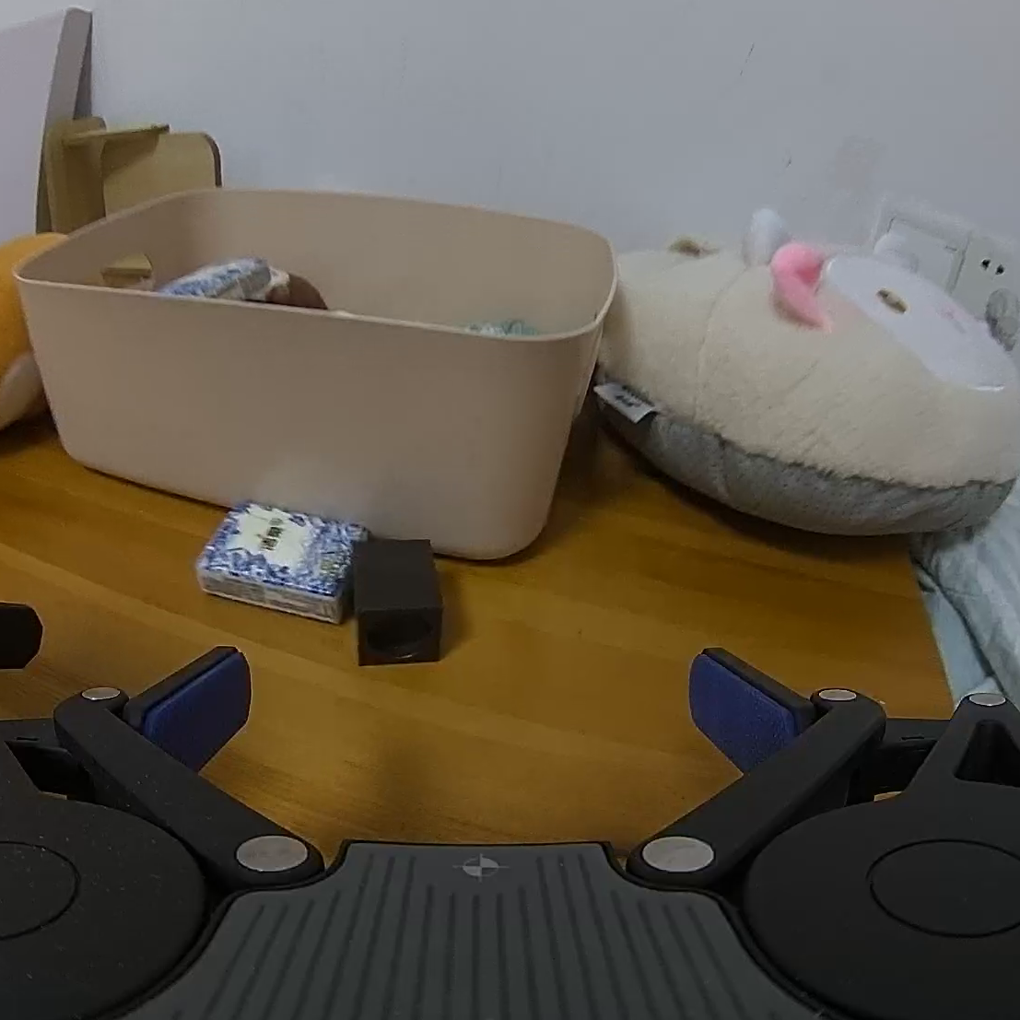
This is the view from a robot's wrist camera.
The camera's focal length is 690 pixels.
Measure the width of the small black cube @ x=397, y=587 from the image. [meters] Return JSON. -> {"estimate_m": 0.032}
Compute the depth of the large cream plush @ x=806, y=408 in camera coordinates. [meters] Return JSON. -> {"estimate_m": 0.281}
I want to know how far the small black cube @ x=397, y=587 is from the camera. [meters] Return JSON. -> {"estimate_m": 0.255}
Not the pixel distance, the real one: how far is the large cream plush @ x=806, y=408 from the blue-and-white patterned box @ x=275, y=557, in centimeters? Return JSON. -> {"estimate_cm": 23.8}
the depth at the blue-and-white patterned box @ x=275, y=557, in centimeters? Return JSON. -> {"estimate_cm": 27.3}
